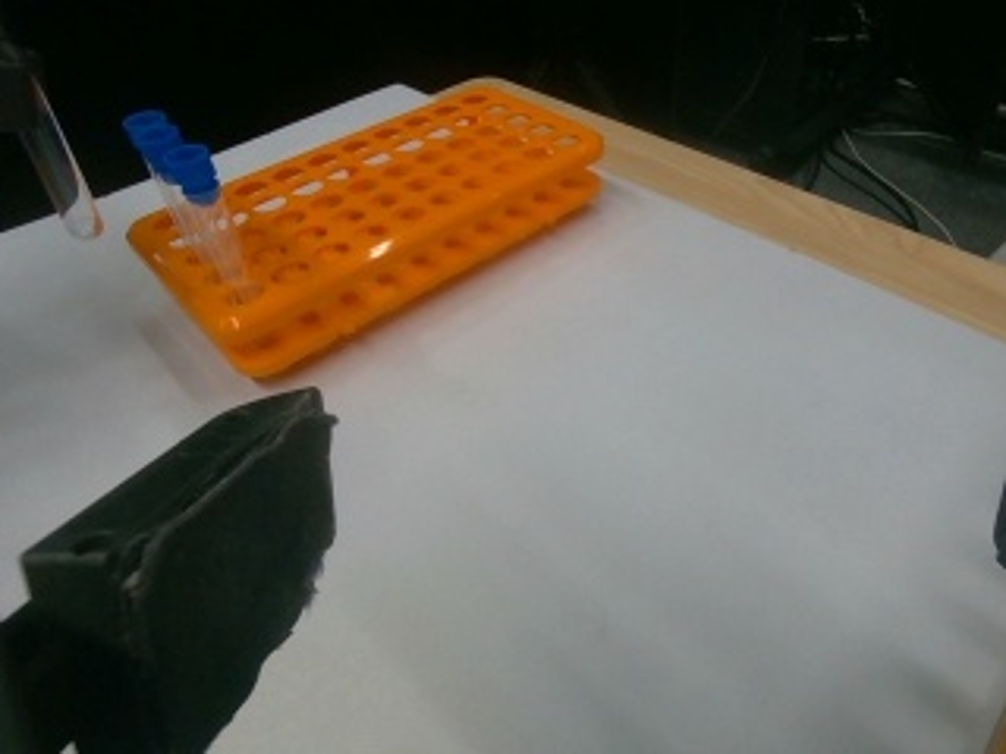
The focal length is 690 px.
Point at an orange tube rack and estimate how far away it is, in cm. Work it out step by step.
Position in the image: (369, 218)
Edges: (183, 306), (598, 135)
Size in the image = √((598 − 183)² + (306 − 135)²) = 449 px
True size ≈ 24.2 cm
Distance = focal length × true size / size in the image = 690 × 24.2 / 449 = 37.2 cm
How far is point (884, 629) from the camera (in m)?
0.237
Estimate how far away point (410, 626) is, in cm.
24.4
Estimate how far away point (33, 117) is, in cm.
24.5
